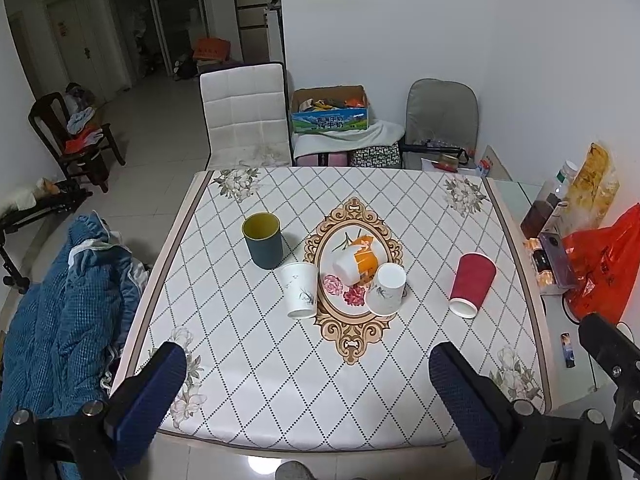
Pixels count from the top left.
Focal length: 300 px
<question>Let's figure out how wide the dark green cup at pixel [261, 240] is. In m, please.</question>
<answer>0.072 metres, roughly.</answer>
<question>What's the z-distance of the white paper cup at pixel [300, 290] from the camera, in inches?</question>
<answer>20.7 inches, roughly.</answer>
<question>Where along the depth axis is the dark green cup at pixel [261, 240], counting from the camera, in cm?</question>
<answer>It's roughly 54.3 centimetres from the lens.</answer>
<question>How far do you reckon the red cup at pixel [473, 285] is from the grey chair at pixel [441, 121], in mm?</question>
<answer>Around 1127 millimetres.</answer>
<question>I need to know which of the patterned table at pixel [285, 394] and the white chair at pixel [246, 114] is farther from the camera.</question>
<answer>The white chair, I'd say.</answer>
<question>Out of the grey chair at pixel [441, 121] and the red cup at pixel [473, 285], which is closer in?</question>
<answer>The red cup, I think.</answer>
